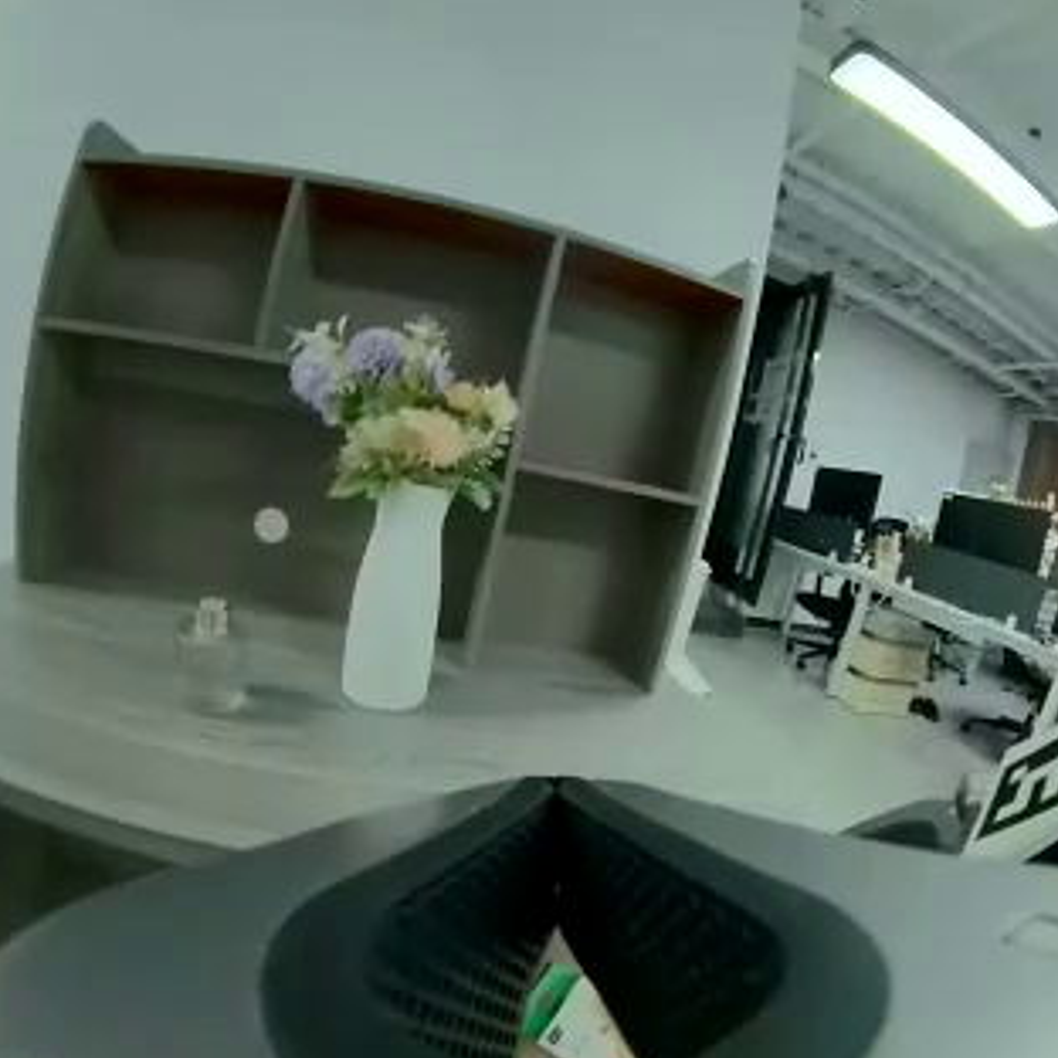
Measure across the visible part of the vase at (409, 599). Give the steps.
Actual size ≈ 8.7 cm
Edges: (353, 591), (440, 604)
Apparent size = √((440 - 353)² + (604 - 591)²) = 88 px
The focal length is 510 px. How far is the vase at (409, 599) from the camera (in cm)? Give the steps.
Depth = focal length · actual size / apparent size = 510 · 8.7 / 88 = 50.4 cm
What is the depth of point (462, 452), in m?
0.450
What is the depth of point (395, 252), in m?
0.616
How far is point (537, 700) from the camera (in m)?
0.584
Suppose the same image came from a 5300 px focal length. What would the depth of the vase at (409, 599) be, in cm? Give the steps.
Depth = focal length · actual size / apparent size = 5300 · 8.7 / 88 = 524.0 cm
